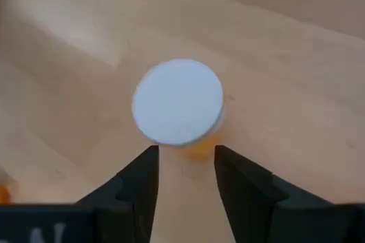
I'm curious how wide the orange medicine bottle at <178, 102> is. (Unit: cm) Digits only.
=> 4.4
